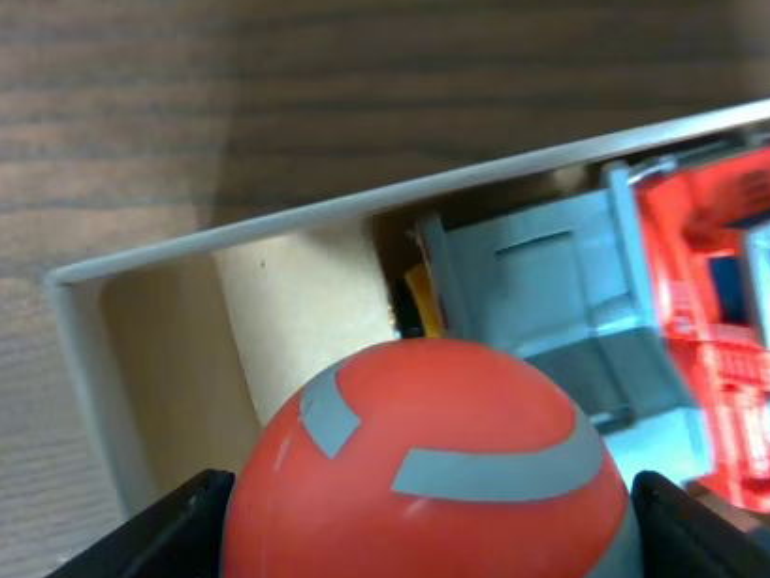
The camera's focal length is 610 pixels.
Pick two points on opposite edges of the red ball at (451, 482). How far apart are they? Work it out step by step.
True span ≈ 5.2 cm
Endpoints: (238, 482), (622, 482)
Span in pixels = 622 - 238 = 384 px
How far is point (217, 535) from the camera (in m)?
0.091
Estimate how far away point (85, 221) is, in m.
0.181
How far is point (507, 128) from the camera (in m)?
0.197
